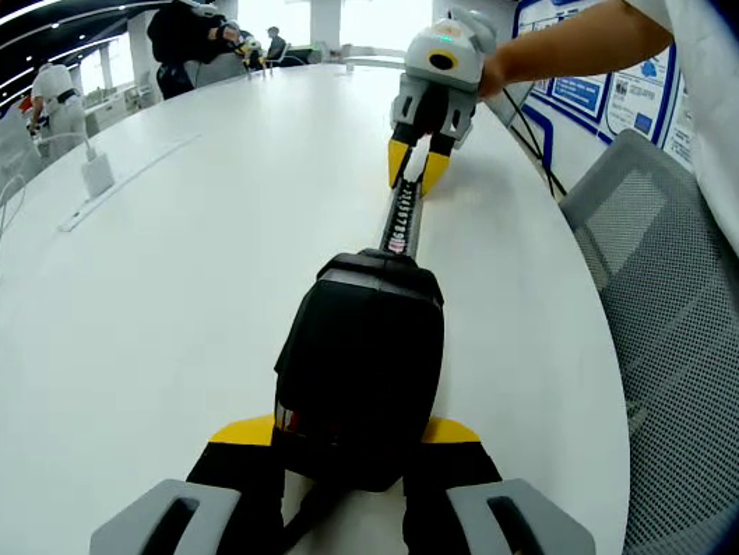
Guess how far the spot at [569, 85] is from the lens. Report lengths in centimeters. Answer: 189.6 centimeters
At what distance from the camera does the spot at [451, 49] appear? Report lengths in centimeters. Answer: 19.5 centimeters
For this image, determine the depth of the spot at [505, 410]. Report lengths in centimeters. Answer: 14.2 centimeters
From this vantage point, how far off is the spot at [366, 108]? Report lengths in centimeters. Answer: 56.9 centimeters
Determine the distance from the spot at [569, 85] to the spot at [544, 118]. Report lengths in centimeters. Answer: 53.8 centimeters
